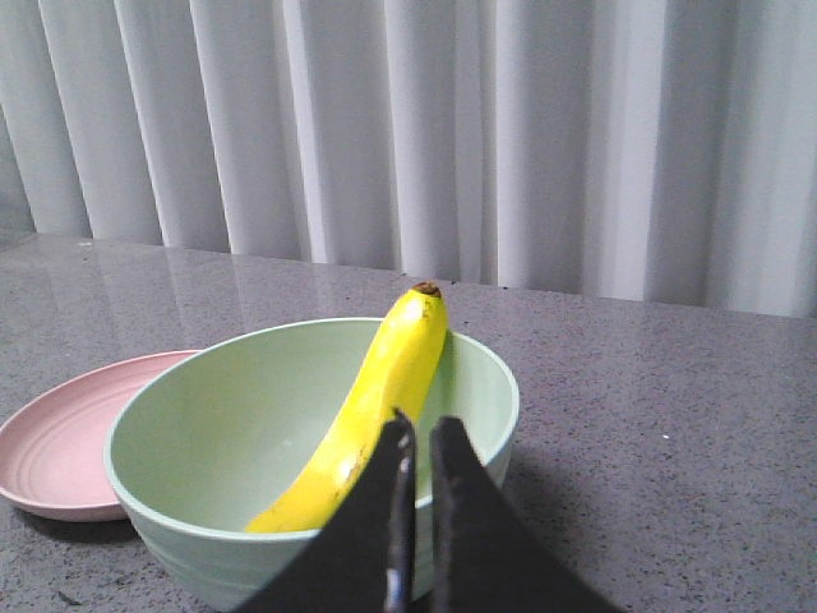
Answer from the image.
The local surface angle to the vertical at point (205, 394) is 16°.
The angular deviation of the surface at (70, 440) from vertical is 86°.
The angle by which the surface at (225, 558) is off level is 83°.
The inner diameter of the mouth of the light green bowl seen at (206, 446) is 0.184 m.
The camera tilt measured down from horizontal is 22°.
